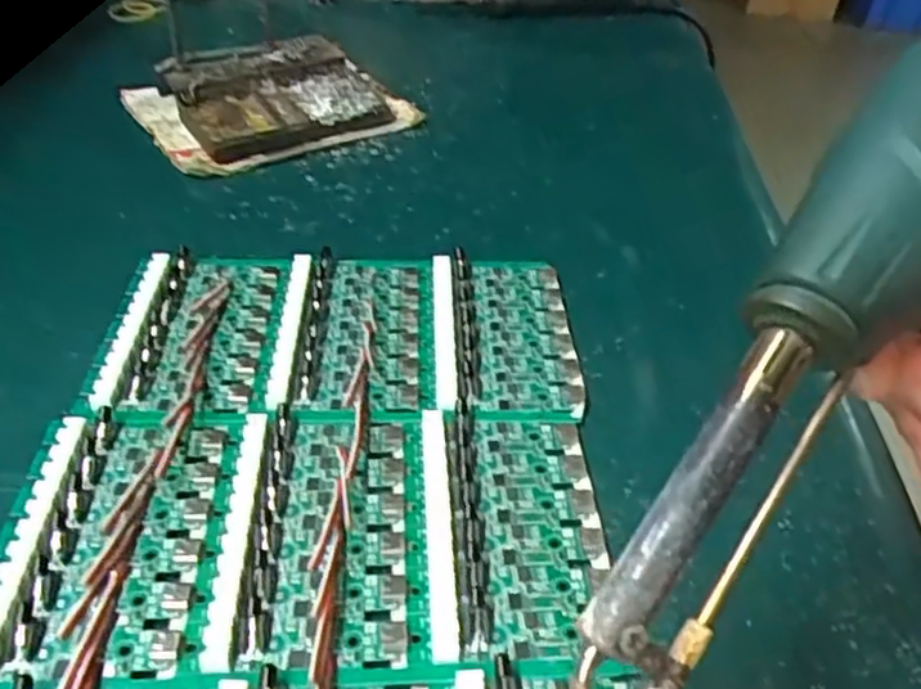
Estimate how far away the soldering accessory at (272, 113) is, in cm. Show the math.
Endpoints: (120, 90), (424, 117)
Actual size: about 18.5 cm
Apparent size = sqrt((424 - 120)^2 + (117 - 90)^2) = 305 px
Focal length: about 830 px
Distance from the camera = focal length * actual size / apparent size = 830 * 18.5 / 305 = 50.3 cm
